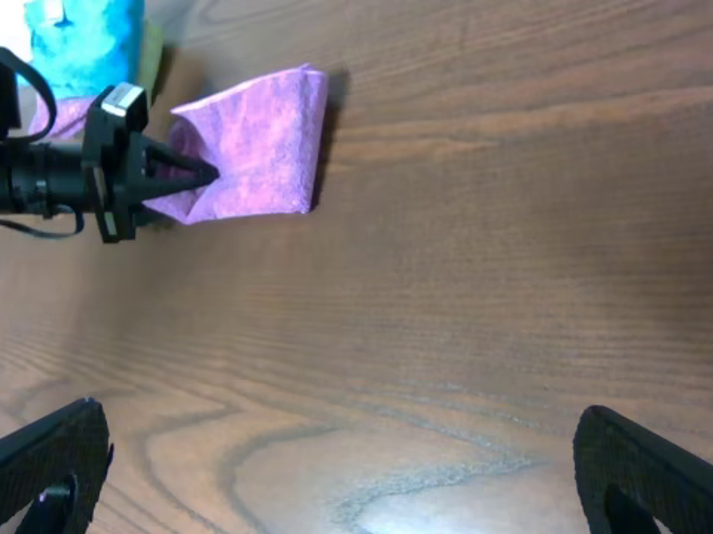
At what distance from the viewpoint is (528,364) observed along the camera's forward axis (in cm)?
24.7

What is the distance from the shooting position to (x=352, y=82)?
0.38m

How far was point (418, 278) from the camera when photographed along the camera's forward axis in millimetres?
296

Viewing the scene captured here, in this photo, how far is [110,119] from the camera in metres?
0.36

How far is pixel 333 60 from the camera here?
407mm

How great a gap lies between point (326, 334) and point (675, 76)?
0.24m

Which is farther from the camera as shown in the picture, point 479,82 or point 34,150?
point 34,150

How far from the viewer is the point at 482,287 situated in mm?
274

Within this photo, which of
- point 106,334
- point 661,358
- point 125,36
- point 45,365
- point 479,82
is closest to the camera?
point 661,358

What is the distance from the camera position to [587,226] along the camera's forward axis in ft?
0.84

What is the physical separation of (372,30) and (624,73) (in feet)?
0.66

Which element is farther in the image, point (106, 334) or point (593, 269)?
point (106, 334)

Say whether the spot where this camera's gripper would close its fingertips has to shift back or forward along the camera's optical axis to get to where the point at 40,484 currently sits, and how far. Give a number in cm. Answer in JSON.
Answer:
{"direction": "back", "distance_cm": 2.2}

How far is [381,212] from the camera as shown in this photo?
327mm

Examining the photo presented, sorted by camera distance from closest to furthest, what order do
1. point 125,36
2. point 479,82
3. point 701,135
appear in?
point 701,135
point 479,82
point 125,36

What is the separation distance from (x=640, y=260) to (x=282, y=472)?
232 millimetres

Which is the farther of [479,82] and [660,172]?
[479,82]

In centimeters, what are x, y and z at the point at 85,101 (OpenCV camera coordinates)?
(-31.1, -19.0, 53.6)

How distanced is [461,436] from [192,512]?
19.4 centimetres

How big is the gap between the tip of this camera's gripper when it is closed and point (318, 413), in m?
0.21

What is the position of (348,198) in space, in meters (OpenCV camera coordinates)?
(-0.006, -0.049, 0.345)

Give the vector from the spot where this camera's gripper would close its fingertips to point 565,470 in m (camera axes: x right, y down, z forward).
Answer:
(0.099, 0.059, 0.128)

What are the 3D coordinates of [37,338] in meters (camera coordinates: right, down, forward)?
(-0.337, 0.076, 0.493)

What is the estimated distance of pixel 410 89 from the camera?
0.35m

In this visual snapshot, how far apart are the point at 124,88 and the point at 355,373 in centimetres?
32.9

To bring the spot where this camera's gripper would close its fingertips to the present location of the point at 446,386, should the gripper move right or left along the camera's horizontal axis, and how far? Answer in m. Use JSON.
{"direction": "right", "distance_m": 0.053}

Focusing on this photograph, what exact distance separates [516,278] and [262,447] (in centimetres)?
18.9
